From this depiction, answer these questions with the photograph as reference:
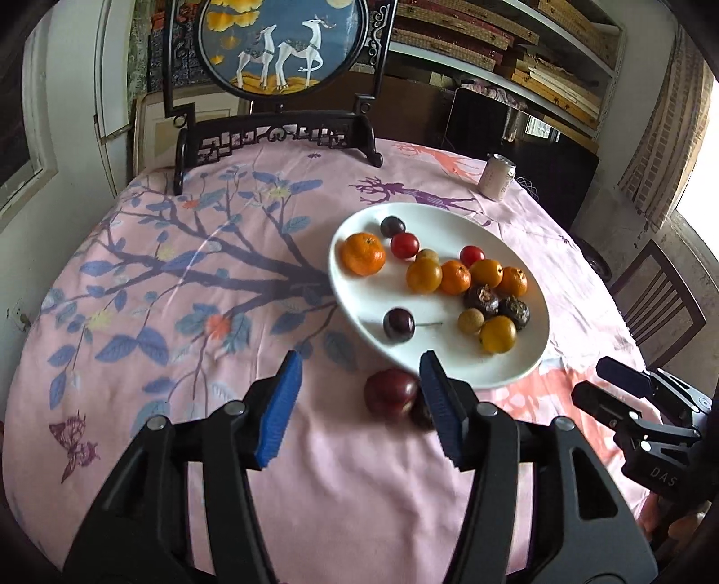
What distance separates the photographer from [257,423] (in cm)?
7.0

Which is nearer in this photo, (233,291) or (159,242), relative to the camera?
(233,291)

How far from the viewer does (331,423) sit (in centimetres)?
18.4

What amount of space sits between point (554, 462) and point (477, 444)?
2.5 cm

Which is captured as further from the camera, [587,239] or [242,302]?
[587,239]

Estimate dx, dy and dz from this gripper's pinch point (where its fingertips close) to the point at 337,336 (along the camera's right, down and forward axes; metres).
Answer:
(-0.019, 0.010, 0.107)

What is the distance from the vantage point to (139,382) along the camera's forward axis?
6.50 inches

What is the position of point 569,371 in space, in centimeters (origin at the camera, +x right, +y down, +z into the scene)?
(24.6, 10.2, 24.3)

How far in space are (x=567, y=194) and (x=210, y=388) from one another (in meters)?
1.727

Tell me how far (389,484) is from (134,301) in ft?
0.948

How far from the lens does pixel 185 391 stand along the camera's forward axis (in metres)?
0.173

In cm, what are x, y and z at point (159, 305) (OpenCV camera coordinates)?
(-19.7, 2.0, 22.0)

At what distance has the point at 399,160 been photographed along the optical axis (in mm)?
553

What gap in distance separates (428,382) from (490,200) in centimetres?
52.8

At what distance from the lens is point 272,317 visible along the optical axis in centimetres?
23.8

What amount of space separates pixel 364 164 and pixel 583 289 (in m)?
0.470

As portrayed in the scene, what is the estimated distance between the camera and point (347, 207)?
0.369m

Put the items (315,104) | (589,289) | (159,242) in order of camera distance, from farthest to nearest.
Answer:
(315,104), (589,289), (159,242)

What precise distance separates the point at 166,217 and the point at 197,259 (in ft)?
0.404

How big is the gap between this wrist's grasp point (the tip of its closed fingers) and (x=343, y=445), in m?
0.093

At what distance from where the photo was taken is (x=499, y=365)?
0.755 ft

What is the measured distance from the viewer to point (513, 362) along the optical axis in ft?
0.749

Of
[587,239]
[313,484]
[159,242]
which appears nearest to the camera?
[313,484]

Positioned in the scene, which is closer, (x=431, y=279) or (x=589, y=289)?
(x=431, y=279)

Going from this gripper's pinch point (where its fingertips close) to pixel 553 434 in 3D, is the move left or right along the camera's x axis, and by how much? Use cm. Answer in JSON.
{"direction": "right", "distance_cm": 5.8}

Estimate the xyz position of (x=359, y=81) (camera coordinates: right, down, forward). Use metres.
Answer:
(-0.001, -0.850, 0.923)

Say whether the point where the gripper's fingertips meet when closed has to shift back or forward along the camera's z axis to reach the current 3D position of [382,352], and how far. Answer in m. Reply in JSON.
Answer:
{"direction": "forward", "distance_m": 0.065}
